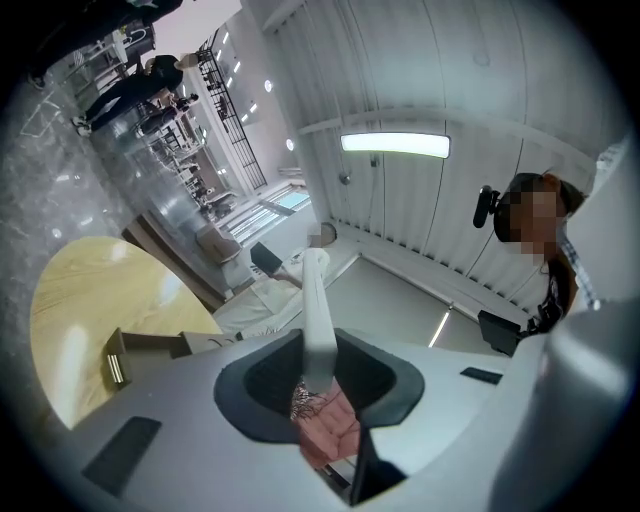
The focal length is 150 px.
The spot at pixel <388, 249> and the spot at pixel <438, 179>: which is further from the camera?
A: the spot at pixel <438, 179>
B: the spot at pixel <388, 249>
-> B
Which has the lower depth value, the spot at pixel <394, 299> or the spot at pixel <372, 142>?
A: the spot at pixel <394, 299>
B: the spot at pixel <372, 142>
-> B
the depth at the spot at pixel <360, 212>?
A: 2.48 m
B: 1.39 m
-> A
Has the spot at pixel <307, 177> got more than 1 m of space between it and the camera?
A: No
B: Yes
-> B
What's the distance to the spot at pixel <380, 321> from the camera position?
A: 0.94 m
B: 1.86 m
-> B
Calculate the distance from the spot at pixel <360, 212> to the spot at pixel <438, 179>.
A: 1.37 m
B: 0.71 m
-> A
